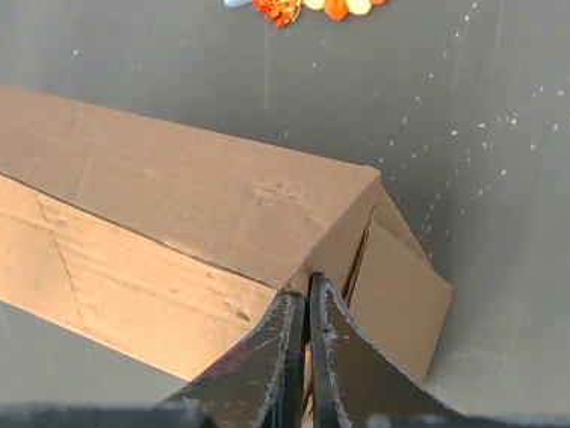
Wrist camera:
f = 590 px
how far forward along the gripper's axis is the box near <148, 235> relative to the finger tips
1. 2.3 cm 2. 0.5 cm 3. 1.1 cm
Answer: 1
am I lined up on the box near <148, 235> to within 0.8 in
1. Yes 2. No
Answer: 2
